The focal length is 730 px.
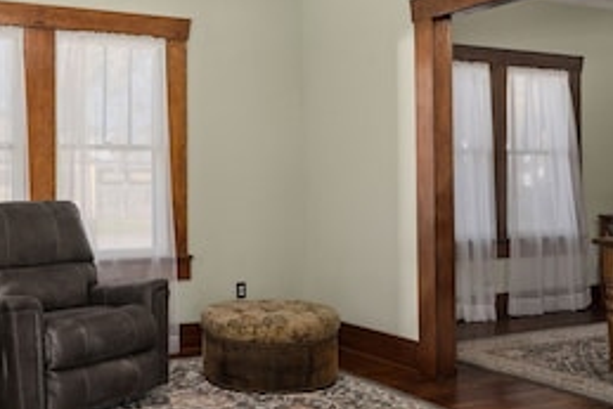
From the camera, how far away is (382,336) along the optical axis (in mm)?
4900

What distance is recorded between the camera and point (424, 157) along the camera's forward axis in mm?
4546

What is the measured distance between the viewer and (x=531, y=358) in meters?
5.11

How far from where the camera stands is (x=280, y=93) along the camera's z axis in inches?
214

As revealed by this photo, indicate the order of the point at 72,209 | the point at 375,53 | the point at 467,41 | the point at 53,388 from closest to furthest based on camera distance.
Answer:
1. the point at 53,388
2. the point at 72,209
3. the point at 375,53
4. the point at 467,41

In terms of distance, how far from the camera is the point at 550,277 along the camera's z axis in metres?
6.87

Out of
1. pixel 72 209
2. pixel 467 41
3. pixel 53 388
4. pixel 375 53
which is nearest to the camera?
pixel 53 388

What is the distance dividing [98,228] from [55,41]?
4.05 ft

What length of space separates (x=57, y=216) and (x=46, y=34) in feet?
4.09

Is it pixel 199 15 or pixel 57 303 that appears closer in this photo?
pixel 57 303

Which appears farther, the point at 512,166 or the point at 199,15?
the point at 512,166

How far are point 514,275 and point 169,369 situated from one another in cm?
359

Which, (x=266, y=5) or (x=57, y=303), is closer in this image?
(x=57, y=303)

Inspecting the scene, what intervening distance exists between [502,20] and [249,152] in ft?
8.79

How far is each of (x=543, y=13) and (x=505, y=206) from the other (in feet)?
5.76

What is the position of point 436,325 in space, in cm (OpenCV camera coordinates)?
(72, 70, 452)

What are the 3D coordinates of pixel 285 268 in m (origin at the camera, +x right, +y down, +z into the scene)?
(-0.18, 0.47, 5.47)

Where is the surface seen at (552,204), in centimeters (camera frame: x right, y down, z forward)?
(208, -1, 690)

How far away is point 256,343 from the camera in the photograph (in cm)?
395

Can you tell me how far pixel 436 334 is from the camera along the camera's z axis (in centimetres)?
452

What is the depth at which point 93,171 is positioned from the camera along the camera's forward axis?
15.0 ft

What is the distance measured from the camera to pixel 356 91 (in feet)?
16.6

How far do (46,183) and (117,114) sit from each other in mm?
669
